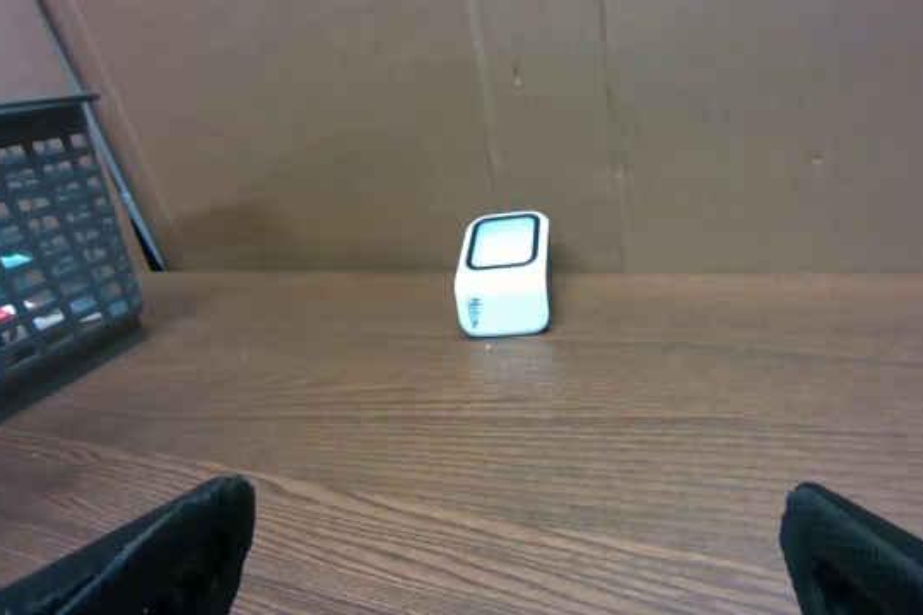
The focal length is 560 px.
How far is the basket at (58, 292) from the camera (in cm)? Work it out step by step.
Physical size ≈ 26.1 cm
Edges: (59, 103), (59, 356)
Size in pixels = 356 − 103 = 253 px
Distance from the camera = focal length × physical size / size in pixels = 560 × 26.1 / 253 = 57.8 cm
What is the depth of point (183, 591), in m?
0.080
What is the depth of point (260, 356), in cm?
59.2
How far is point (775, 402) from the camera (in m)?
0.395
